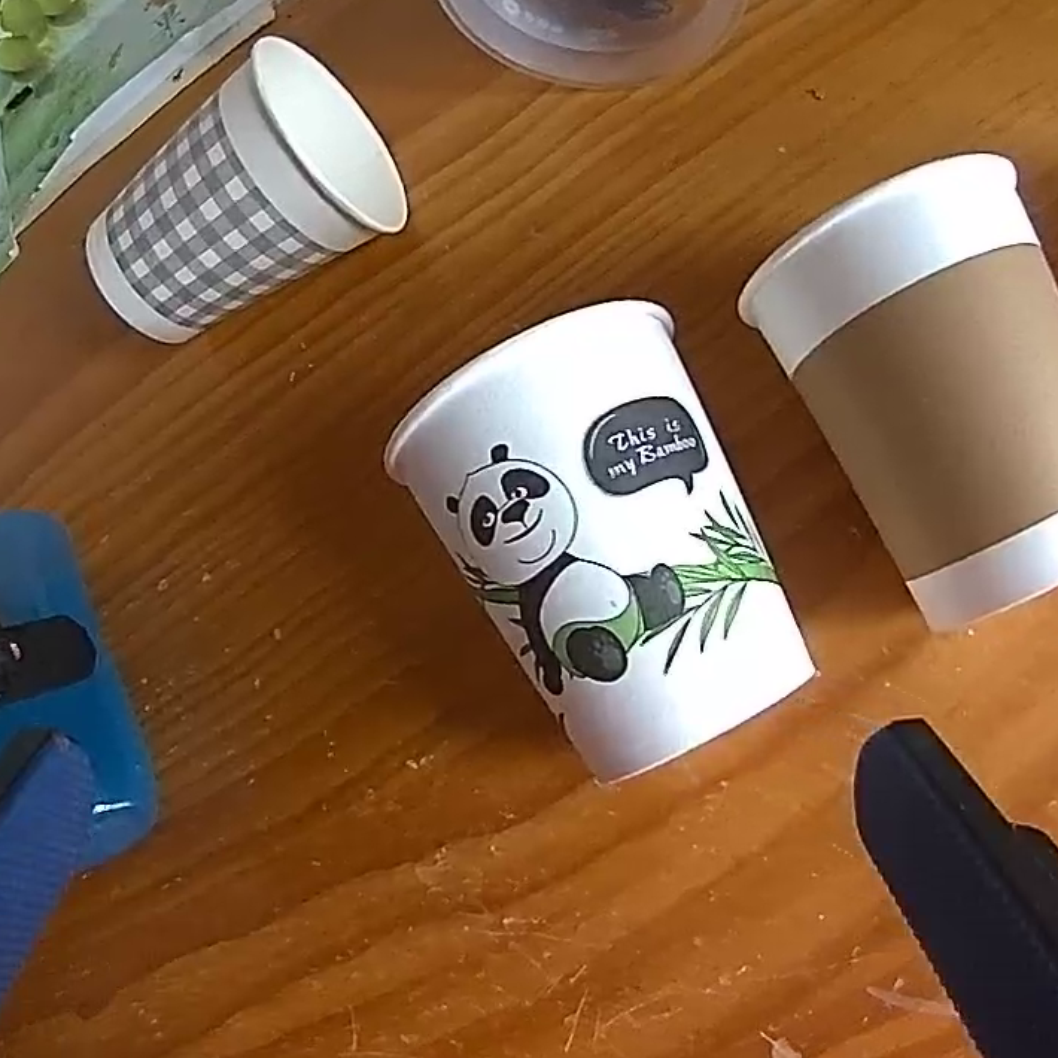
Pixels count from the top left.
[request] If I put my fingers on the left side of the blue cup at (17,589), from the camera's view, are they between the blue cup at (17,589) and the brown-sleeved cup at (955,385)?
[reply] no
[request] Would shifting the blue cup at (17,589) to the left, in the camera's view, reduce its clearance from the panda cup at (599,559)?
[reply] no
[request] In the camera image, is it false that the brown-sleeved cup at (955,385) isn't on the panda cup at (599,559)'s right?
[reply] yes
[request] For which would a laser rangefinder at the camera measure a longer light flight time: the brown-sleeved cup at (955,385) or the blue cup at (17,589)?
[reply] the blue cup
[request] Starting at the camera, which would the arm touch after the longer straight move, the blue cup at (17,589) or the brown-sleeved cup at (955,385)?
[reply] the blue cup
